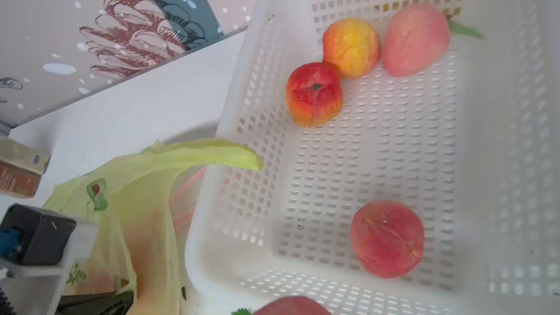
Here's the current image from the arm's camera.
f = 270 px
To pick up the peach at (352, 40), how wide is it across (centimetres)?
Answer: 6.4
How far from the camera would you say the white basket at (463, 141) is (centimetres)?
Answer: 27.5
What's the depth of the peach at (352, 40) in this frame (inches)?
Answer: 11.6
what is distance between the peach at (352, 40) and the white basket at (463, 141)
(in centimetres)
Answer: 15.3
